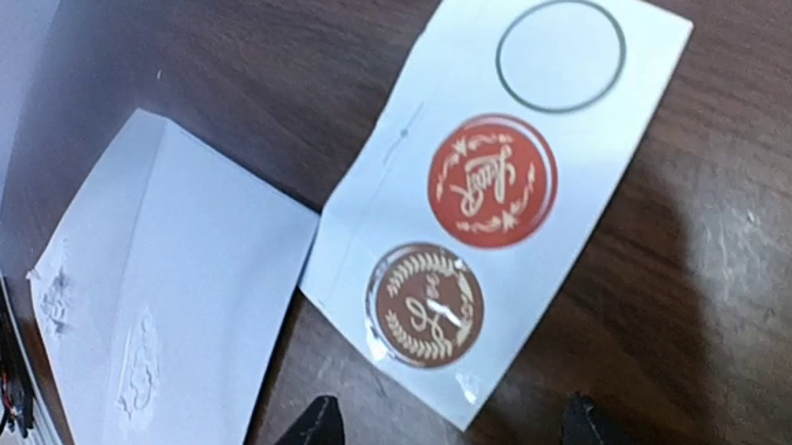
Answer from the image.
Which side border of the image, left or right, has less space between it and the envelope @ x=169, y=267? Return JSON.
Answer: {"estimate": "left"}
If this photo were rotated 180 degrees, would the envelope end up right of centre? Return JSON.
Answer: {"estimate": "yes"}
